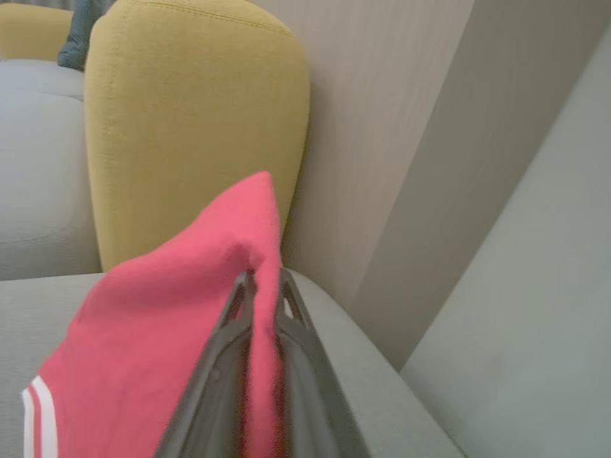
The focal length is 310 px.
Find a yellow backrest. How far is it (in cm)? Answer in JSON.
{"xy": [198, 86], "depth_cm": 37.3}
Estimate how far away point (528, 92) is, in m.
0.325
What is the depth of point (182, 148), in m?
0.403
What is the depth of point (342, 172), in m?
0.438
